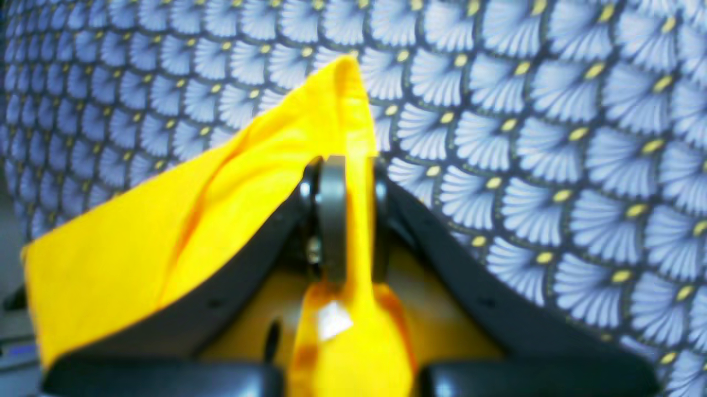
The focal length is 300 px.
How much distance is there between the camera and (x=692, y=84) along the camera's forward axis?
0.392 ft

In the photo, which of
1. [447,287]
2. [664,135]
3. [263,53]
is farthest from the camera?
[263,53]

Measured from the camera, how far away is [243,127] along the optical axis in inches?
6.94

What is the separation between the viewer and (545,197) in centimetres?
12.9

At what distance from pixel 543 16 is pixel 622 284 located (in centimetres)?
12.0

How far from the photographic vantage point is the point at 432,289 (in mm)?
68

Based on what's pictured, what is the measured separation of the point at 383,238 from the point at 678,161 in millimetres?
126

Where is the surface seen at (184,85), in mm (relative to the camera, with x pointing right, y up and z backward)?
(-109, 73, -193)

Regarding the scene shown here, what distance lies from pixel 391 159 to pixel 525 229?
0.218ft

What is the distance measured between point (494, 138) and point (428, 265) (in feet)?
0.301

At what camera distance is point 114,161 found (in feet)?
0.666

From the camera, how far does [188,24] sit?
0.642 feet

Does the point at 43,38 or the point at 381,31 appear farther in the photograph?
the point at 43,38

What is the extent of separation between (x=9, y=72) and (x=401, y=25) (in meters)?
0.320

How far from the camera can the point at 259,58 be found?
7.00 inches

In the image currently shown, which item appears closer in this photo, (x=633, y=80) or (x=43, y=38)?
(x=633, y=80)

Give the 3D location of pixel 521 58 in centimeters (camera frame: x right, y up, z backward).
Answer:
(7.6, 6.4, -13.6)

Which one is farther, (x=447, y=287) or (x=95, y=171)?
(x=95, y=171)

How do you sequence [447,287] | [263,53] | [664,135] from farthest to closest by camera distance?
[263,53] > [664,135] > [447,287]

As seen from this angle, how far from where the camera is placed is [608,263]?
0.399ft

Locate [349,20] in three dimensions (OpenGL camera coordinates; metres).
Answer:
(-0.002, 0.095, -0.161)

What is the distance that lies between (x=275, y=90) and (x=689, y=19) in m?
0.191

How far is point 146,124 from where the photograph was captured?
0.653ft
